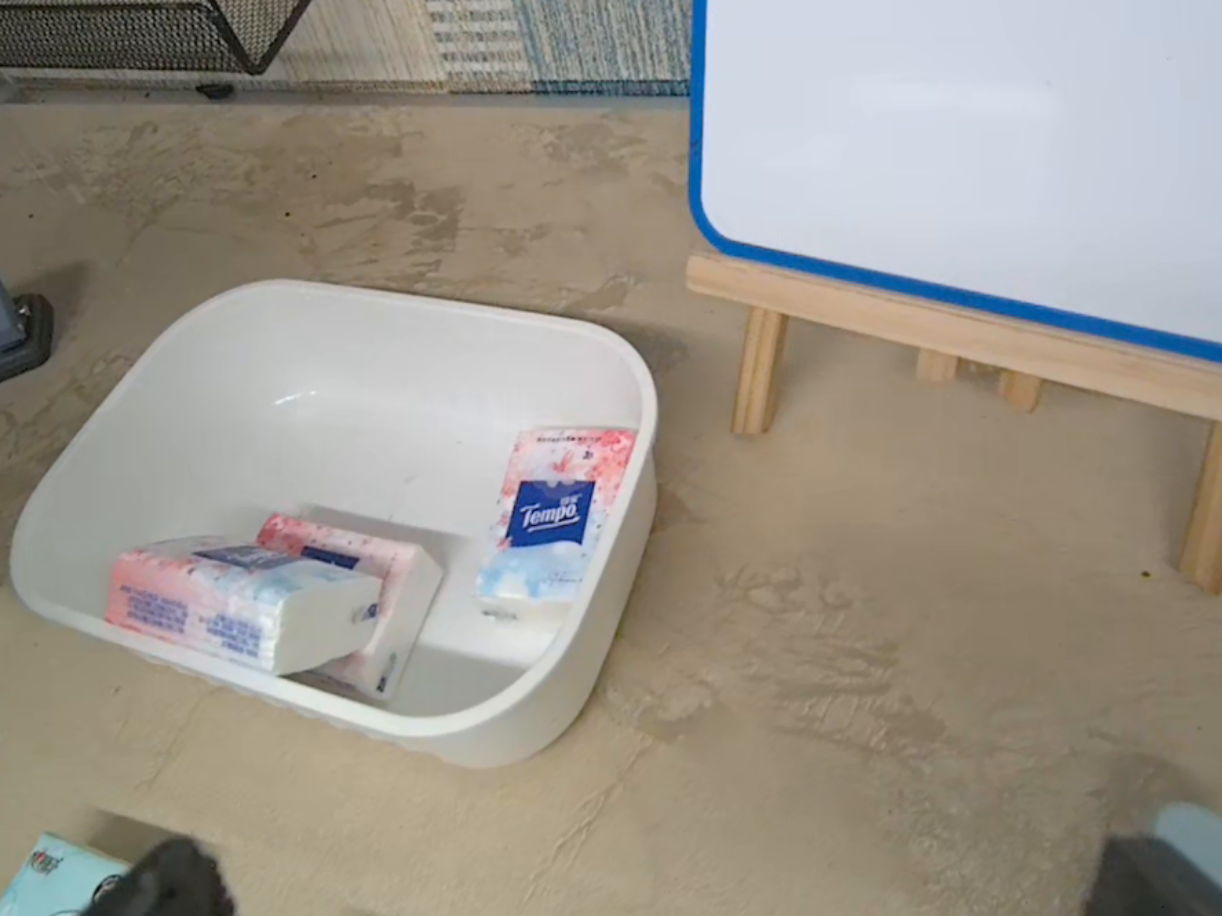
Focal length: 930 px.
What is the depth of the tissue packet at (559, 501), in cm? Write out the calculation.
True size ~ 7.7 cm
Endpoints: (530, 613), (579, 427)
Size in pixels = sqrt((579 - 530)**2 + (613 - 427)**2) = 192 px
Depth = focal length * true size / size in pixels = 930 * 7.7 / 192 = 37.3 cm
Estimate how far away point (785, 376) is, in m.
0.434
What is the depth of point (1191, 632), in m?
0.329
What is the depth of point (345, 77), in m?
0.686
